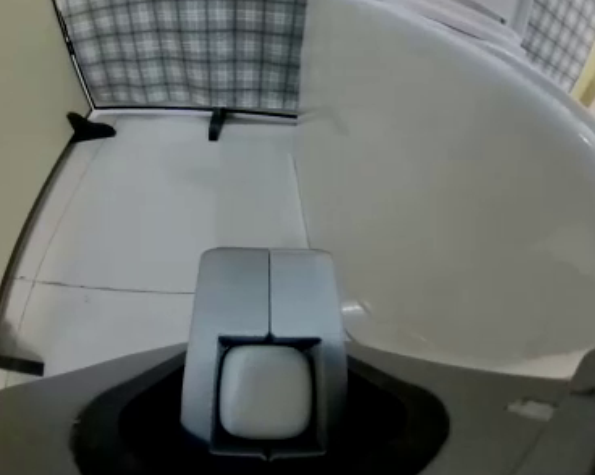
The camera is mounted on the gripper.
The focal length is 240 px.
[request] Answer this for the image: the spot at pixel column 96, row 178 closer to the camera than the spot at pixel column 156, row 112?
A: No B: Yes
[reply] B
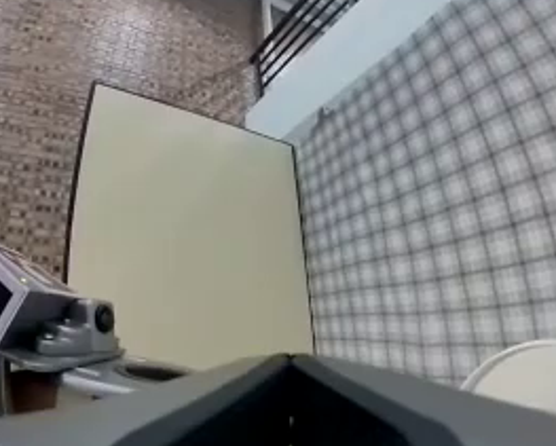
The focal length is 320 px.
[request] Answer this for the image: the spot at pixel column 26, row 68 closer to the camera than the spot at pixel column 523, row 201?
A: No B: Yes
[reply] A
